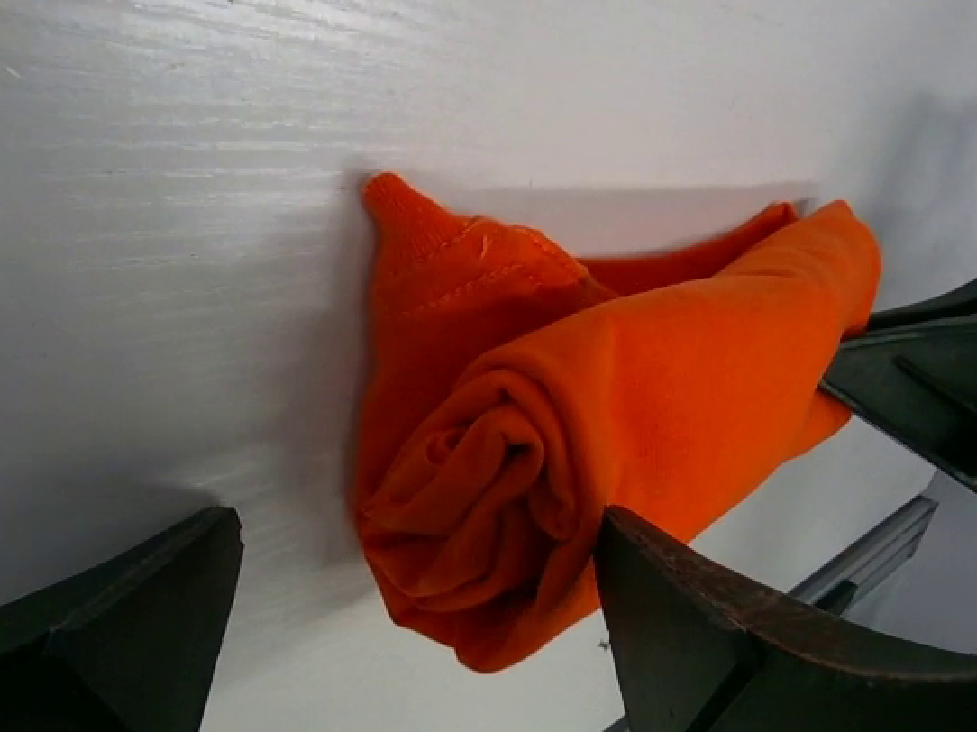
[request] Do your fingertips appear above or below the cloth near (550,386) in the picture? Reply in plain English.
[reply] In the picture, the fingertips are below the cloth near (550,386).
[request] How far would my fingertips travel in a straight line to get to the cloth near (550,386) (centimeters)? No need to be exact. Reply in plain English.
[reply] The Euclidean distance from the gripper fingertips to the cloth near (550,386) is 4 centimeters.
